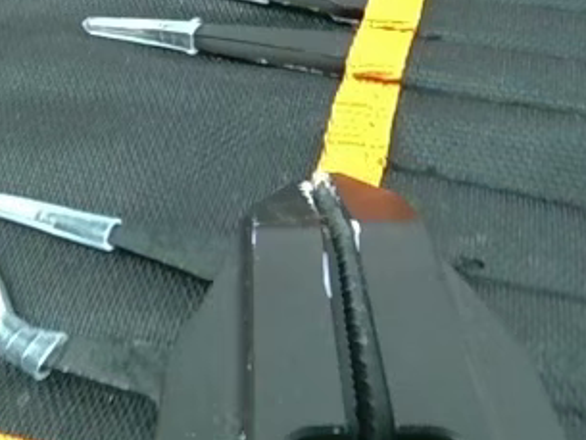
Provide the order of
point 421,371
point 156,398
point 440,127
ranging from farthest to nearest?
point 440,127 → point 156,398 → point 421,371

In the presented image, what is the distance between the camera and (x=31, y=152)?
0.391ft

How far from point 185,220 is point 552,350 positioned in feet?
0.17

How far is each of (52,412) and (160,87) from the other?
0.06 metres

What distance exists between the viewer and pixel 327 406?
0.191 feet

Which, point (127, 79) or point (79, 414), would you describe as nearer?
point (79, 414)

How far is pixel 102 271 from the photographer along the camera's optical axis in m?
0.11

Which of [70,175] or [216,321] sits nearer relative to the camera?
[216,321]

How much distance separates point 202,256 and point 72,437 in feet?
0.10

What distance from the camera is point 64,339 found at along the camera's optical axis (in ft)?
0.32

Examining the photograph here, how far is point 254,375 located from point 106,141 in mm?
72

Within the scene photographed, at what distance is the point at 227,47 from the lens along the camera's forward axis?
130 mm

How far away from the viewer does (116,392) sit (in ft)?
0.31

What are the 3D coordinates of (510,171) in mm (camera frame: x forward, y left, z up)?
(113, -32, 7)

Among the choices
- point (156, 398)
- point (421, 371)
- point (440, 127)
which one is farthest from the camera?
point (440, 127)

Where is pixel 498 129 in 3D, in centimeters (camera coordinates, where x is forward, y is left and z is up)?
(11.7, -3.1, 1.4)

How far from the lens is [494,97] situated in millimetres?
121

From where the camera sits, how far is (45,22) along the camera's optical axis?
143 mm

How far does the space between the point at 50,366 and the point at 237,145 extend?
0.147 ft

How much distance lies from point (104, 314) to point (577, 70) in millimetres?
84

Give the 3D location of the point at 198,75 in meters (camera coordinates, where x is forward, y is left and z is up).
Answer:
(0.130, 0.017, 0.025)

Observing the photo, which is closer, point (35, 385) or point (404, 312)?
point (404, 312)

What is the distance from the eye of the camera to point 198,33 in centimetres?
13.2
